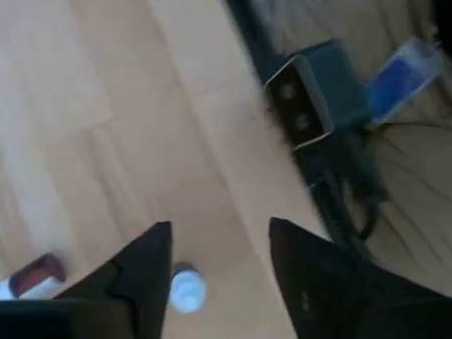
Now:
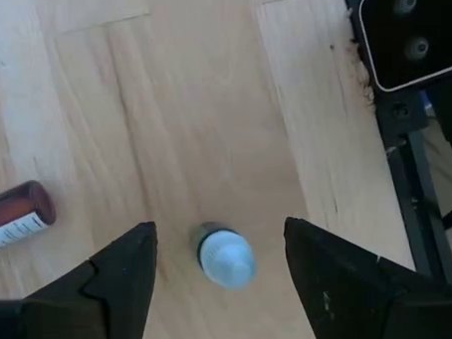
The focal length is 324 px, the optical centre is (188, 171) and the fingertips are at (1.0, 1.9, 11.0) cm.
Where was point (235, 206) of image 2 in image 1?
[195, 247]
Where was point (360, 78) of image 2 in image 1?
[277, 138]
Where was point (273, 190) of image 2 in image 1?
[222, 232]
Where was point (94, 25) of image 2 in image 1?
[76, 133]
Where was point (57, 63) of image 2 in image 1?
[53, 163]
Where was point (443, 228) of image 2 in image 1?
[361, 241]
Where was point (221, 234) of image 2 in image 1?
[183, 273]
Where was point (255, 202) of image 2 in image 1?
[209, 243]
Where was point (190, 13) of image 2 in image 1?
[144, 112]
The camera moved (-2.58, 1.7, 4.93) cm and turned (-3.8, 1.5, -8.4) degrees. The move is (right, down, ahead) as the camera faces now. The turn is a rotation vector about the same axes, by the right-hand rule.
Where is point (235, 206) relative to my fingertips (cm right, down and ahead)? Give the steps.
Same point in image 1: (195, 247)
Lens distortion: small
With the camera's turn undone = (195, 247) rotated by (3.8, -1.5, 8.4) degrees = (177, 224)
Parallax in x = 177 − 235 = -58 px
Pixels from centre = 177 − 188 = -11 px
Depth = (focal length × move right − pixels from centre × move ahead) / parallax = (324 × (-2.58) − (-11) × 4.93) / (-58) = (-835.92 − (-54.23)) / (-58) = -781.69 / (-58) = 13.5 cm
Right of the camera = (x − centre x) × depth / focal length = (235 − 188) × 13.5 / 324 = 2.0 cm
Down from the camera = (y − centre y) × depth / focal length = (206 − 171) × 13.5 / 324 = 1.5 cm
Offset = (right, down, depth) − fingertips = (2.0, 1.5, 13.5) − (1.0, 1.9, 11.0) = (1.0, -0.4, 2.5) cm
Is that point where the fingertips would close? no
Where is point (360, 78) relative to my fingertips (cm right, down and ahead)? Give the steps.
Same point in image 1: (277, 138)
Lens distortion: small
With the camera's turn undone = (277, 138) rotated by (3.8, -1.5, 8.4) degrees = (274, 129)
Parallax in x = 274 − 360 = -86 px
Pixels from centre = 274 − 188 = 86 px
Depth = (focal length × move right − pixels from centre × move ahead) / parallax = (324 × (-2.58) − 86 × 4.93) / (-86) = (-835.92 − 423.98) / (-86) = -1259.9 / (-86) = 14.7 cm
Right of the camera = (x − centre x) × depth / focal length = (360 − 188) × 14.7 / 324 = 7.8 cm
Down from the camera = (y − centre y) × depth / focal length = (78 − 171) × 14.7 / 324 = -4.2 cm
Offset = (right, down, depth) − fingertips = (7.8, -4.2, 14.7) − (1.0, 1.9, 11.0) = (6.8, -6.1, 3.7) cm
Is that point where the fingertips would close? no
